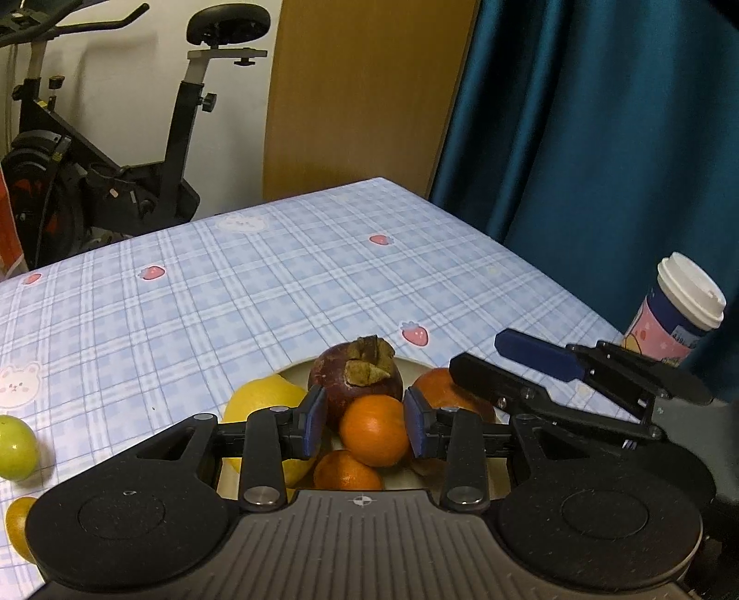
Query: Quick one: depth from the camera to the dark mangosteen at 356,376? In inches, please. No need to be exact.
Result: 7
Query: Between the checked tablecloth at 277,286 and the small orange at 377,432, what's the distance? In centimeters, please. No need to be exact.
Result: 20
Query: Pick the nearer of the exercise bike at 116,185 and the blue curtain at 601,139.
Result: blue curtain
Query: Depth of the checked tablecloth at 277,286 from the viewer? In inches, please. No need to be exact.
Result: 12
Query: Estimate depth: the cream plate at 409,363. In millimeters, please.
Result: 242
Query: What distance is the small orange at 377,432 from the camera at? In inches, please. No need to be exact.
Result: 6
